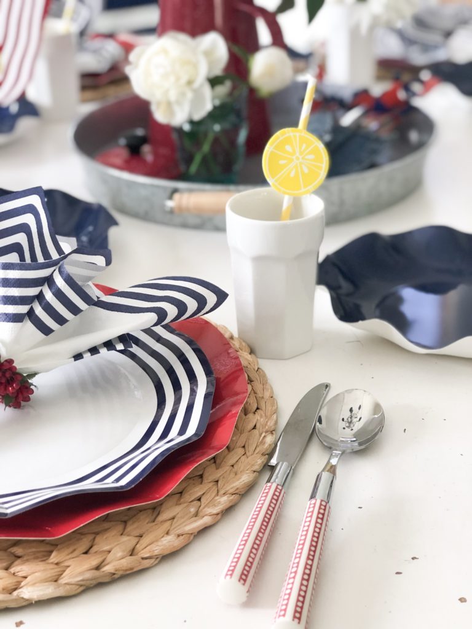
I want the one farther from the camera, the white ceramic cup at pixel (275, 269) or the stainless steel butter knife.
white ceramic cup
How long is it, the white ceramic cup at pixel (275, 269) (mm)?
139
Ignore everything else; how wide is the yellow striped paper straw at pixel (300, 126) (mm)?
5
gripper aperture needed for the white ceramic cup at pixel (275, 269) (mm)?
68
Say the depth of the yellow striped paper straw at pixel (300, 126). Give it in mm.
906
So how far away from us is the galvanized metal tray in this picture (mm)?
1144
